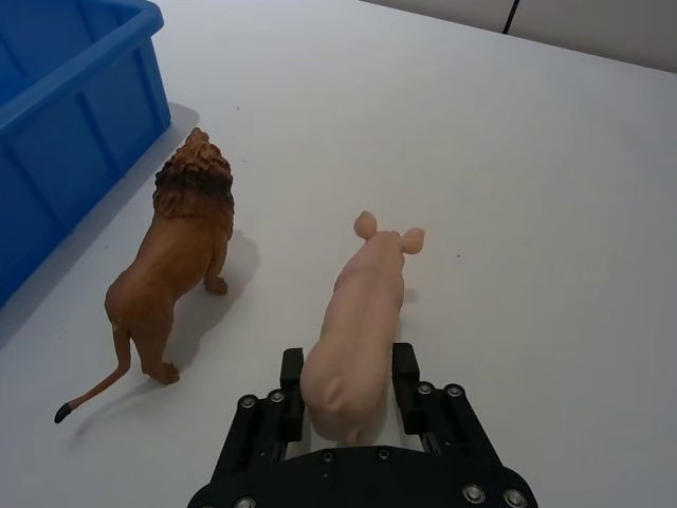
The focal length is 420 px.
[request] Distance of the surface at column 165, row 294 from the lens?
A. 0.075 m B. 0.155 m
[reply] B
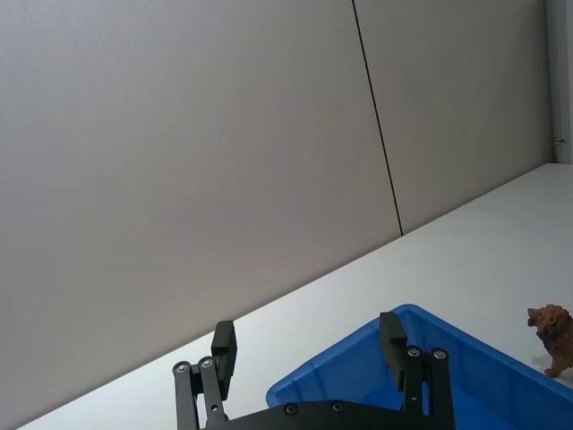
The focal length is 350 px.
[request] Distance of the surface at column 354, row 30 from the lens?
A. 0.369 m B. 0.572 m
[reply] B
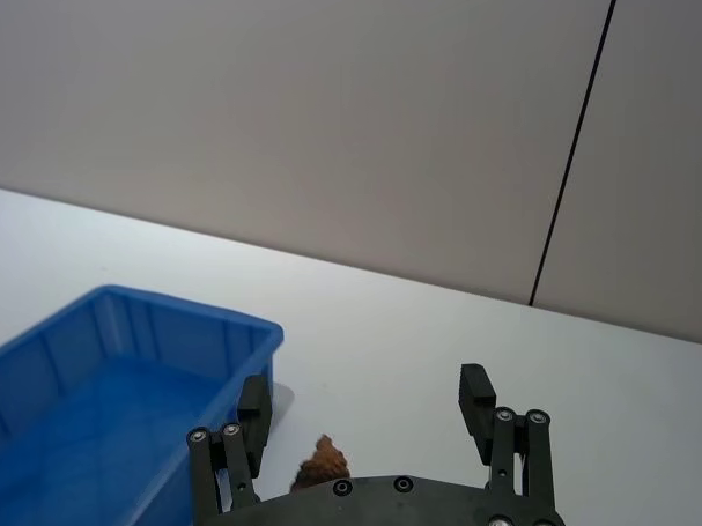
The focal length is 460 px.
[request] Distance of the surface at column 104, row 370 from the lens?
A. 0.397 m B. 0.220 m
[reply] A
